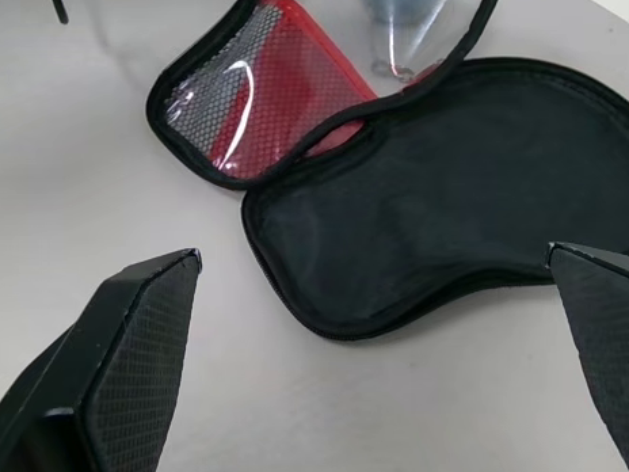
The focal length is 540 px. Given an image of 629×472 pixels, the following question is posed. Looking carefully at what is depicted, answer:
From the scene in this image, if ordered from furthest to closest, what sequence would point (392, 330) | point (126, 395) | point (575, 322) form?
point (392, 330) → point (575, 322) → point (126, 395)

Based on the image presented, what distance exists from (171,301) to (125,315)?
16mm

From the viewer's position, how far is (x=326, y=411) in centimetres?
23.0

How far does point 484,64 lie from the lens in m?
0.335

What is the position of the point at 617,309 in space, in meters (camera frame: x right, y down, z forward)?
(0.046, 0.011, 0.081)

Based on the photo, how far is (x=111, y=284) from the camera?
0.259 ft

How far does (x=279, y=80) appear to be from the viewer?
12.71 inches

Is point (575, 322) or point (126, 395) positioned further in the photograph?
point (575, 322)

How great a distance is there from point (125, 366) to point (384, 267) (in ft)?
0.677

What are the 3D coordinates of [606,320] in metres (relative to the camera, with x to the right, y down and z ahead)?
(0.046, 0.013, 0.085)

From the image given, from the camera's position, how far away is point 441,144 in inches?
12.17

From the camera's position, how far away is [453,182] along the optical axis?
0.973 ft

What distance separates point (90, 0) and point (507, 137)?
295 millimetres

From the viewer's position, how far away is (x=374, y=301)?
255mm

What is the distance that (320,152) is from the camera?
0.301 m

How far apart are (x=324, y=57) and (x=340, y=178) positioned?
8.9 centimetres

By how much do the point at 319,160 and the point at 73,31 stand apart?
0.642ft

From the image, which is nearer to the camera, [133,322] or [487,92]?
[133,322]

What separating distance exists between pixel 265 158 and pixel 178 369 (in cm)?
21.9

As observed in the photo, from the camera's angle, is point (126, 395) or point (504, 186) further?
point (504, 186)

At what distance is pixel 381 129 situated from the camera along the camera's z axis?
0.310m

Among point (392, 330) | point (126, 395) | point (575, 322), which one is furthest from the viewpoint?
point (392, 330)

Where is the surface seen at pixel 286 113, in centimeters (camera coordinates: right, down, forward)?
(-1.6, -7.3, 31.5)
